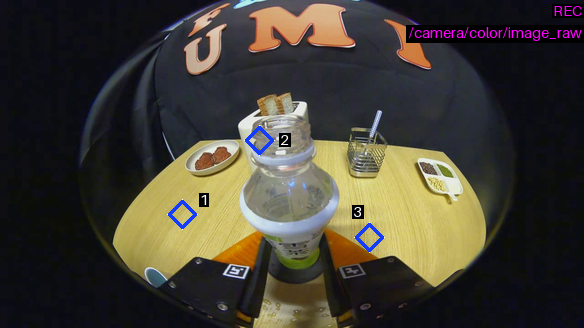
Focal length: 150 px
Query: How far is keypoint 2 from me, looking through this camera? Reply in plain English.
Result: From where the picture was taken, keypoint 2 is about 6.7 cm away.
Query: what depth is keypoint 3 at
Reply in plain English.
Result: The range from the camera to keypoint 3 is 20.1 cm.
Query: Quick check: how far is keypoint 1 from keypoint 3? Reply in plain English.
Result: The direct distance between keypoint 1 and keypoint 3 works out to 38.8 cm.
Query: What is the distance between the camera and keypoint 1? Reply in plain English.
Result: From the lens, keypoint 1 is about 25.8 cm away.
